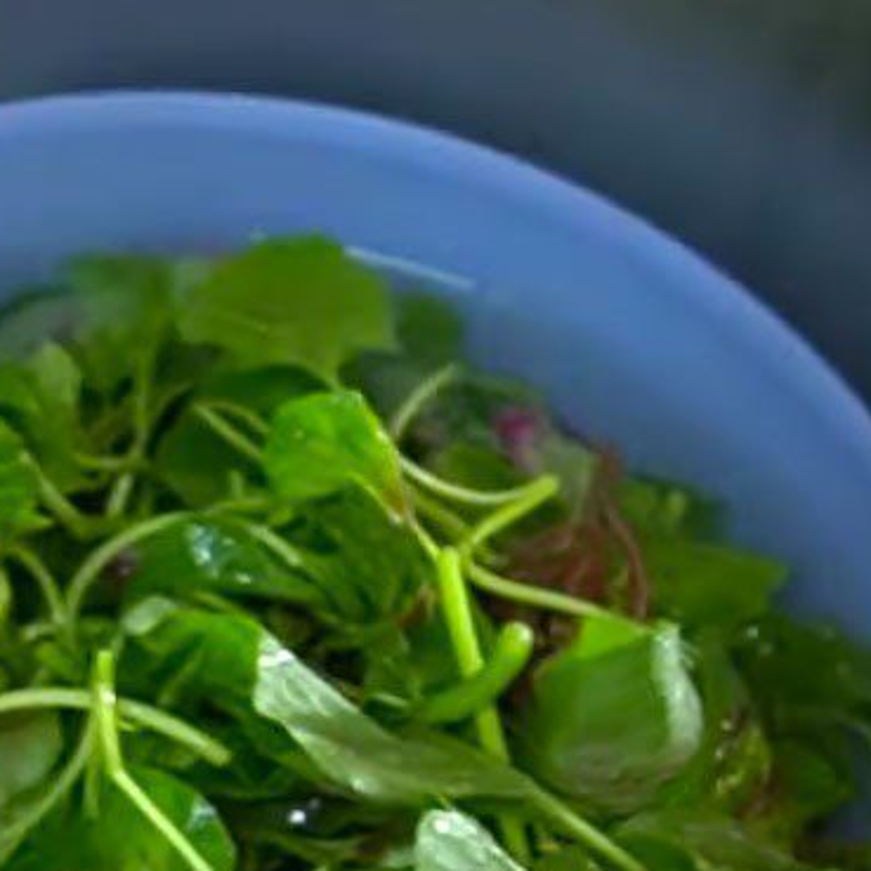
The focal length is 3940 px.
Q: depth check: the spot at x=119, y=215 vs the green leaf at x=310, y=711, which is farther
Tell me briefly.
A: Probably the spot at x=119, y=215.
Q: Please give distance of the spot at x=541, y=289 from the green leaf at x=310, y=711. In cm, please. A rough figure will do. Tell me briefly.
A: Straight line: 13 cm.
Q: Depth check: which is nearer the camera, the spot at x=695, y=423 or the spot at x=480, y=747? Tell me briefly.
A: That's the spot at x=480, y=747.
